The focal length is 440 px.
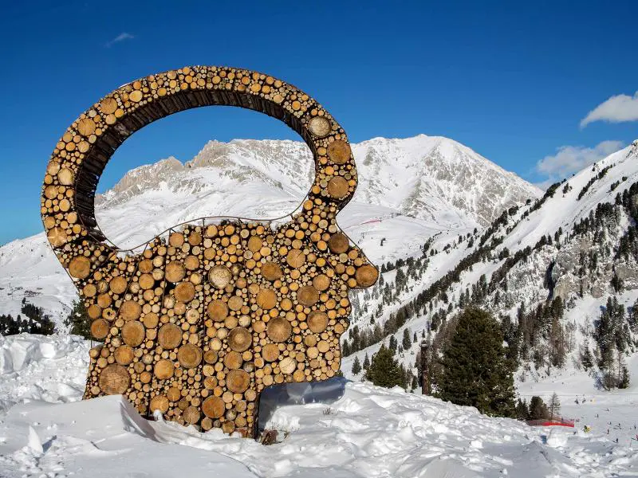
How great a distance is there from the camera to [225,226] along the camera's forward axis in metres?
7.54

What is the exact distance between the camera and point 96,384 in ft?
24.2

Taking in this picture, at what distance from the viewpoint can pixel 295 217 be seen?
24.8 ft

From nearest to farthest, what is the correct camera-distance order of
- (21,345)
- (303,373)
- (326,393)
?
(303,373), (326,393), (21,345)

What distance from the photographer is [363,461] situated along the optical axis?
5.86 metres

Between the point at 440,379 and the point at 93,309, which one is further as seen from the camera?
the point at 440,379

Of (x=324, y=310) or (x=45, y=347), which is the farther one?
(x=45, y=347)

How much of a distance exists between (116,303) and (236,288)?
6.80 feet

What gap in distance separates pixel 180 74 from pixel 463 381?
80.4 ft

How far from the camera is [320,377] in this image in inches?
283

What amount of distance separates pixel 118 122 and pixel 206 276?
3.15 metres

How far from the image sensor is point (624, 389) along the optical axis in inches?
2400

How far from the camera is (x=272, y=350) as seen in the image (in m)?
7.24

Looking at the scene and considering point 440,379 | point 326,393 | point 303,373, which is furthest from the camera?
point 440,379

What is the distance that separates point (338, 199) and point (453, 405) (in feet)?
20.5

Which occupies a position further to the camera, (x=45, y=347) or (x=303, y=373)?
(x=45, y=347)

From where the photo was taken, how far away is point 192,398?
7.20 meters

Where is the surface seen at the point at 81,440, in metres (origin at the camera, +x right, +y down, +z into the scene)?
(-2.80, 2.39, 5.26)

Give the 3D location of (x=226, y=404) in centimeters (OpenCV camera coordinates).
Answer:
(-148, 266, 715)

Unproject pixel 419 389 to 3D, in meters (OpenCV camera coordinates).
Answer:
(15.91, 24.02, 70.69)

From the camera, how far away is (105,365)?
7.39m

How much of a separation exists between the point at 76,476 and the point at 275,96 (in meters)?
6.03

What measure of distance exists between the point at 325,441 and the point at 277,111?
18.0 ft
